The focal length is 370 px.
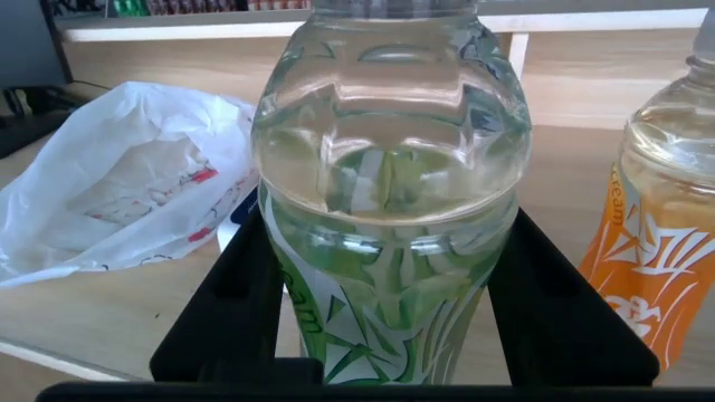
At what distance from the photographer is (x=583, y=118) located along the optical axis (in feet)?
1.772

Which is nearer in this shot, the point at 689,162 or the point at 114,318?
the point at 689,162

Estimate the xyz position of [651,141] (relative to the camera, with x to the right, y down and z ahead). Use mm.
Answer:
(141, -29, 174)

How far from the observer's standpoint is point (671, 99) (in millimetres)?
171

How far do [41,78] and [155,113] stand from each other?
0.257 meters

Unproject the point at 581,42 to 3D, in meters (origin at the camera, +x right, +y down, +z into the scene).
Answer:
(0.303, -0.213, 0.487)

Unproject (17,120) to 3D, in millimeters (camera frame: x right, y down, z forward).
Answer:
(-695, -168, 749)

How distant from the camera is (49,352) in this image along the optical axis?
0.299 metres

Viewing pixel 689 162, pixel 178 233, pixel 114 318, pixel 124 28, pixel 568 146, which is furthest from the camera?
pixel 124 28

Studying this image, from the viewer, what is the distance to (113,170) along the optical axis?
53.5cm

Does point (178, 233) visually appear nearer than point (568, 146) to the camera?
Yes

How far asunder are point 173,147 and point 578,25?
56.7 centimetres

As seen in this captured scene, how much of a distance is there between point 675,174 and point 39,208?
57.2cm

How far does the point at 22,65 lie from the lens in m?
0.611

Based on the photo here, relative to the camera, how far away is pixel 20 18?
1.907 feet

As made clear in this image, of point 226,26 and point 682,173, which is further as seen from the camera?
point 226,26

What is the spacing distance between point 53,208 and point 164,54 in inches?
15.52

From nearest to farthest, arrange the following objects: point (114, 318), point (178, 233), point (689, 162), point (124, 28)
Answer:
point (689, 162)
point (114, 318)
point (178, 233)
point (124, 28)

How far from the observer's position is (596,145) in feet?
1.644

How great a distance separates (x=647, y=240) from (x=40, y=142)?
906mm

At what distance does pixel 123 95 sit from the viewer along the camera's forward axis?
50.8 cm

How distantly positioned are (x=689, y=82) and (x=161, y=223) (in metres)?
0.417

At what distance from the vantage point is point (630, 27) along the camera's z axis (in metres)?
0.391
